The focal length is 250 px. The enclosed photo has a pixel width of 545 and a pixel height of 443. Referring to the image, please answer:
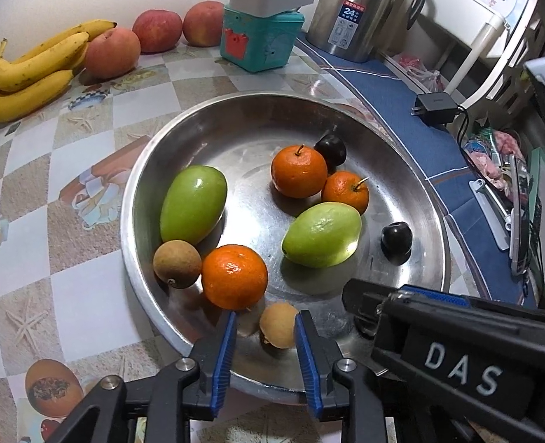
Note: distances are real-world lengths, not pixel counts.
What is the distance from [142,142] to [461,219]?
348 mm

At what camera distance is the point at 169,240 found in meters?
0.133

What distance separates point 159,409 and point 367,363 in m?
0.124

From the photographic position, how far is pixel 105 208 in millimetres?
155

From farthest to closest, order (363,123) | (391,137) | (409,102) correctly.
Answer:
(409,102) → (391,137) → (363,123)

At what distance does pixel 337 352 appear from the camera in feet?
0.265

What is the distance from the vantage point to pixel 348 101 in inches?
11.40

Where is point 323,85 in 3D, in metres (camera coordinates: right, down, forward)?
(0.068, -0.182, 0.297)

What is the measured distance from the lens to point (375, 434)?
41 mm

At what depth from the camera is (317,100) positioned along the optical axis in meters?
0.214

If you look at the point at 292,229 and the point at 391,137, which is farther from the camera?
the point at 391,137

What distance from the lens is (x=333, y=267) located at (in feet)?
0.567

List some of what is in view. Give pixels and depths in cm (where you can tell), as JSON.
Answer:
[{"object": "metal pan", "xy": [134, 224], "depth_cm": 12.4}, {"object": "tabletop", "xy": [31, 249]}]

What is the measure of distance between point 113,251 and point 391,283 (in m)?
0.204

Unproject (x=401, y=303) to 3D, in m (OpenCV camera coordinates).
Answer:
(0.035, 0.021, 0.060)

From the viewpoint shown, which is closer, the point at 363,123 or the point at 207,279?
the point at 207,279

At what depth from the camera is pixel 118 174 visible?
16.9 cm

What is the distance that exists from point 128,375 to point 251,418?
0.077 metres
